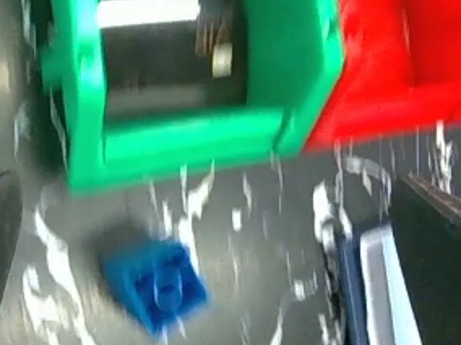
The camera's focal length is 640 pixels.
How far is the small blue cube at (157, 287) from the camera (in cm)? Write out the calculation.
Real size ≈ 3.6 cm
Opposite edges: (138, 248), (174, 321)
Apparent size = √((174 − 138)² + (321 − 248)²) = 81 px
Distance from the camera = focal length × real size / apparent size = 640 × 3.6 / 81 = 28.4 cm
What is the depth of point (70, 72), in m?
0.250
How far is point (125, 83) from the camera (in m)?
0.315
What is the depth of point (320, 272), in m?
0.369
